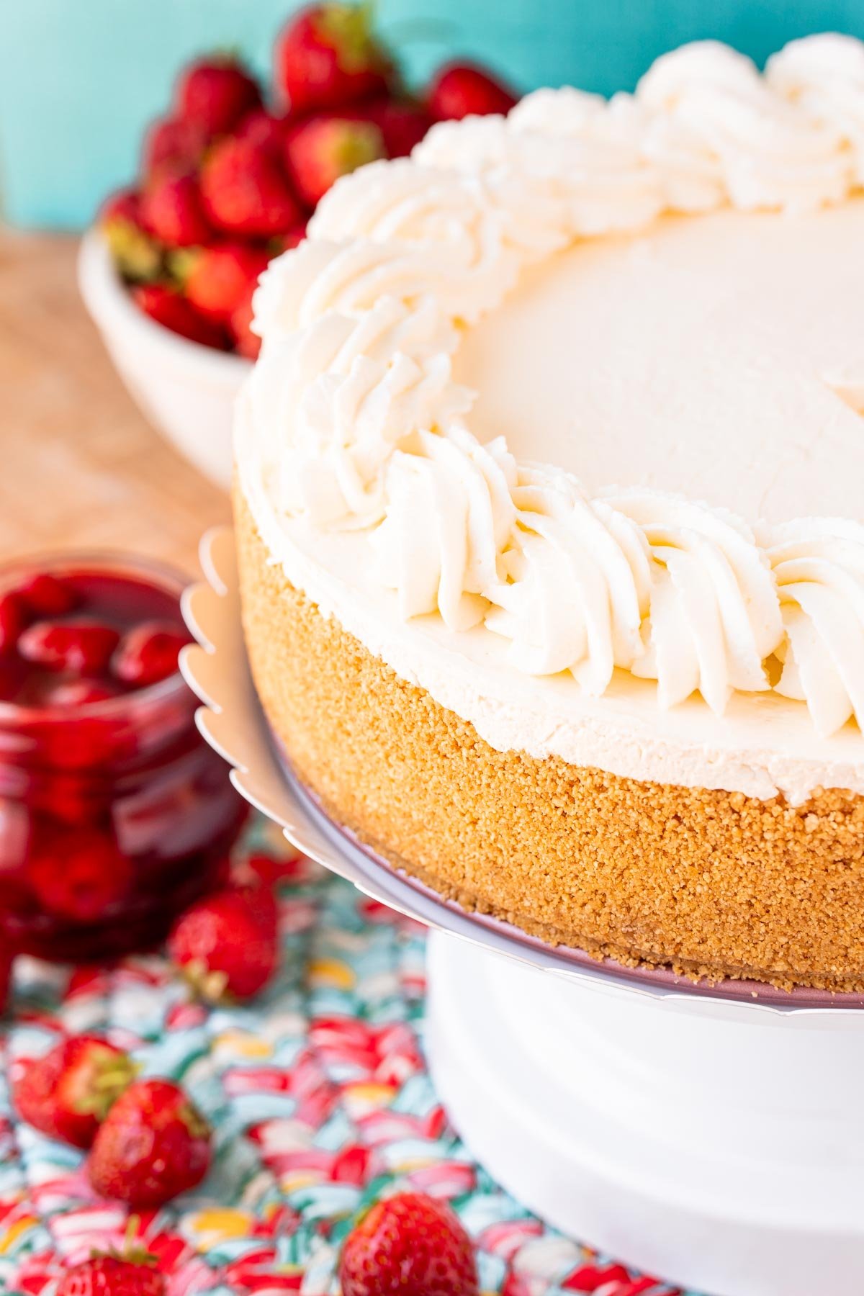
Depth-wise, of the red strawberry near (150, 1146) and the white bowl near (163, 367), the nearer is the red strawberry.
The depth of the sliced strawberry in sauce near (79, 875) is 68.9 cm.
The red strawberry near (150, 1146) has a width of 3.0 cm.
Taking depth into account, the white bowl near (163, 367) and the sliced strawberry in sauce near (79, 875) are 22.4 cm apart.
